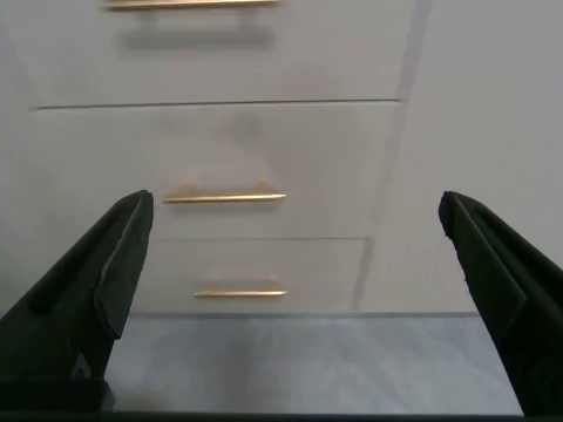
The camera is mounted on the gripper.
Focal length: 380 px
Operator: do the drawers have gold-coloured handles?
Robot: yes, the drawers have thin gold-coloured bar handles.
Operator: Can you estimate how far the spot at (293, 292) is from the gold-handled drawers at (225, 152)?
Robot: about 35.3 centimetres
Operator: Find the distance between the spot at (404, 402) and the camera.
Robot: about 67.4 centimetres
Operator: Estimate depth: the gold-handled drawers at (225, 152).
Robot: about 45.9 centimetres
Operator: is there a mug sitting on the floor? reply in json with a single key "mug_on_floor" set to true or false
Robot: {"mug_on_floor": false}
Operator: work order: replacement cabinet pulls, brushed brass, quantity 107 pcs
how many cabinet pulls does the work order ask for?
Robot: the work order asks for 107 pcs.
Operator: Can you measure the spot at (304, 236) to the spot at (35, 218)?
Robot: about 38.9 centimetres
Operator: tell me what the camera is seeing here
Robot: the camera faces a pale set of drawers stacked one above another, with thin gold bar handles. below them is a plain grey floor with nothing on it, and two dark gripper fingers poke in from the left and right sides.
